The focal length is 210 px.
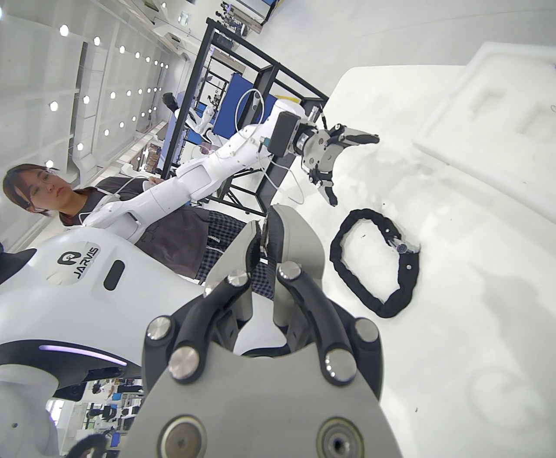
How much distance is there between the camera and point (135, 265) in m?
0.429

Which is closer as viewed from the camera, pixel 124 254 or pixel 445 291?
pixel 445 291

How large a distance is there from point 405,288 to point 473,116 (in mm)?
307

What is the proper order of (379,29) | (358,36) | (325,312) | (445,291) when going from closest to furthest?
(325,312) < (445,291) < (379,29) < (358,36)

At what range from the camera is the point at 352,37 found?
1749 millimetres

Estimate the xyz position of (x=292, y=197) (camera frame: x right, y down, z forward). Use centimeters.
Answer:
(9.1, -10.6, 81.2)

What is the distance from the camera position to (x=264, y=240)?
0.124 m

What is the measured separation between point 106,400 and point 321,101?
20.872 ft

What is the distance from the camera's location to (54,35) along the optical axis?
2.970 meters

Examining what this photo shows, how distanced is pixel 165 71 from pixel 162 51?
1.819 ft

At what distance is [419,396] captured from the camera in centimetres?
30.3

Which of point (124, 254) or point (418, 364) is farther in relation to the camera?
point (124, 254)

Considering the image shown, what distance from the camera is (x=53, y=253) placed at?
350mm

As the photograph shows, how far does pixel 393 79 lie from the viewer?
0.512 m

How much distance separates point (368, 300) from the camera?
1.330 feet

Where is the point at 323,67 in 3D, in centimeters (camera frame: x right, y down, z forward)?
(58.8, -165.4, 208.9)

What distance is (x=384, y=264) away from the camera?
41.6cm

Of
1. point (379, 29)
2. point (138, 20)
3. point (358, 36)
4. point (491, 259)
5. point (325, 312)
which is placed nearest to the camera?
point (325, 312)

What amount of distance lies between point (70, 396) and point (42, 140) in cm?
539.6

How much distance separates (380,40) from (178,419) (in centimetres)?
217.8

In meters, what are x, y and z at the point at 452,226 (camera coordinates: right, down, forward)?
(0.308, 0.002, 0.325)

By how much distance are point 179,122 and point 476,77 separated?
3.425ft

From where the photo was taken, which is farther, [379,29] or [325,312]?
[379,29]
